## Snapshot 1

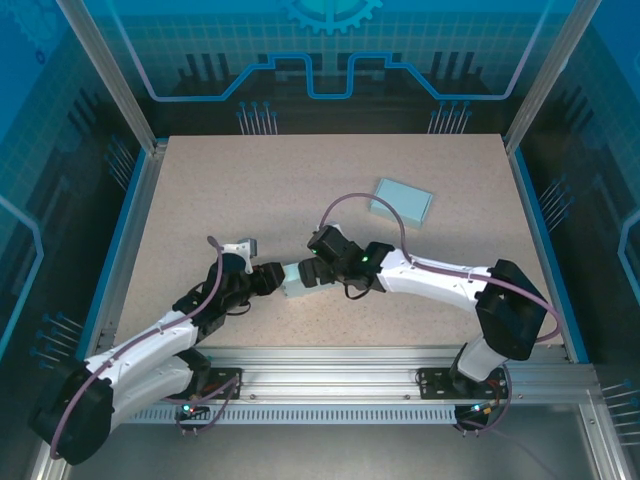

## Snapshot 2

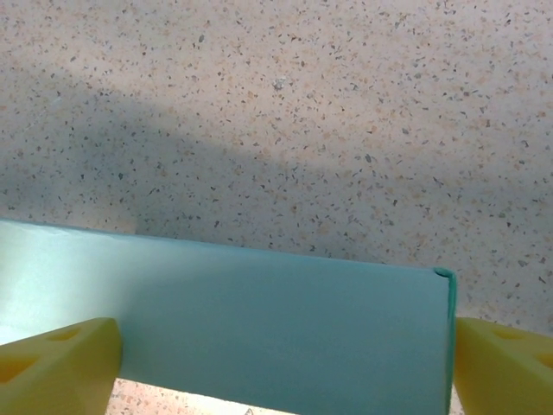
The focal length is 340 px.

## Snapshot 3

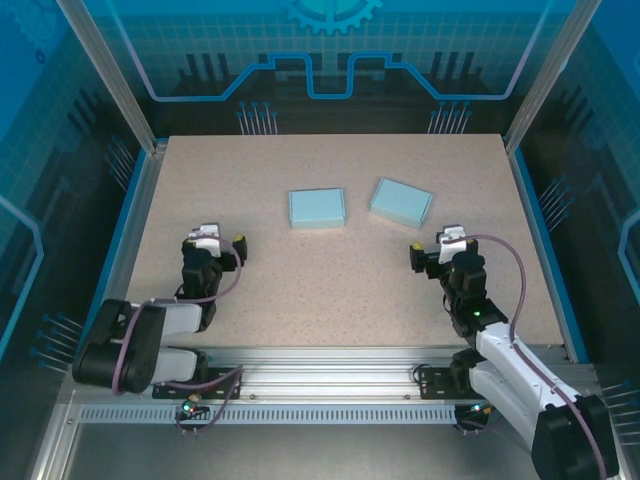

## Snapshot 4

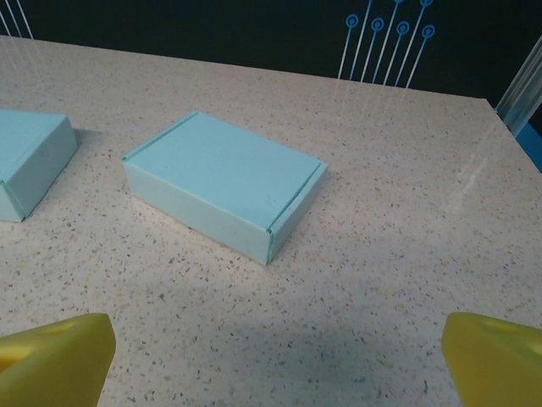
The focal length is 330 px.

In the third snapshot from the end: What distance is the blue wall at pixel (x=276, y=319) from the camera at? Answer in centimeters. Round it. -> Looks like 9 centimeters.
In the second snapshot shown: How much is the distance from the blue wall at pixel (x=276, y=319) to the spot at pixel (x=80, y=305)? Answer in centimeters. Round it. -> Somewhere around 6 centimeters.
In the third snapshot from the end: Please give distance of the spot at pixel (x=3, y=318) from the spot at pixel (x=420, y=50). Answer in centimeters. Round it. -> ~24 centimeters
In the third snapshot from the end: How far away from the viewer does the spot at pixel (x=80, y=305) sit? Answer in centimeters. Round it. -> The spot at pixel (x=80, y=305) sits about 10 centimeters away.
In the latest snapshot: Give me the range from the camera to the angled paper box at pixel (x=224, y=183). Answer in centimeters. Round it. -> That's 27 centimeters.
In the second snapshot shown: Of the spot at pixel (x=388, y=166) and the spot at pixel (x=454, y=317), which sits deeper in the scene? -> The spot at pixel (x=388, y=166), by depth.
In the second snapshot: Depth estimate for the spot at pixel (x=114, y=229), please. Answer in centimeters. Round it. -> The depth is 21 centimeters.
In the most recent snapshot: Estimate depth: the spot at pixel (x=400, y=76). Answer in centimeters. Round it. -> 52 centimeters or so.
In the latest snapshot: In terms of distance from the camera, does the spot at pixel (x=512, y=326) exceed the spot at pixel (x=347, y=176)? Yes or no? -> no
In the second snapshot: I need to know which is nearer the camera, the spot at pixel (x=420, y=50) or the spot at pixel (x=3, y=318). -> The spot at pixel (x=3, y=318) is in front.
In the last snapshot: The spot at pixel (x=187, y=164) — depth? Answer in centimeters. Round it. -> 29 centimeters.
